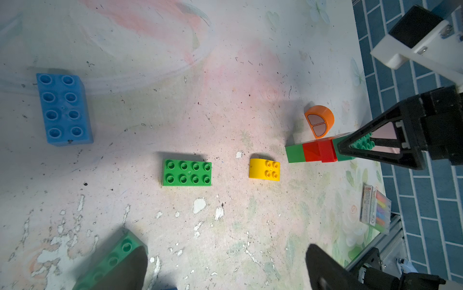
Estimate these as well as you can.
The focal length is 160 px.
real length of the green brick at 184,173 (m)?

roughly 0.06 metres

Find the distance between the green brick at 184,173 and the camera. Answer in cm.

roughly 21 centimetres

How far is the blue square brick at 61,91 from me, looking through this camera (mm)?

roughly 160 millimetres

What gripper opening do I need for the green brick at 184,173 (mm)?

roughly 31 millimetres

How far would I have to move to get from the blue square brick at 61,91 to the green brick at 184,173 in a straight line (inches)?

roughly 6 inches

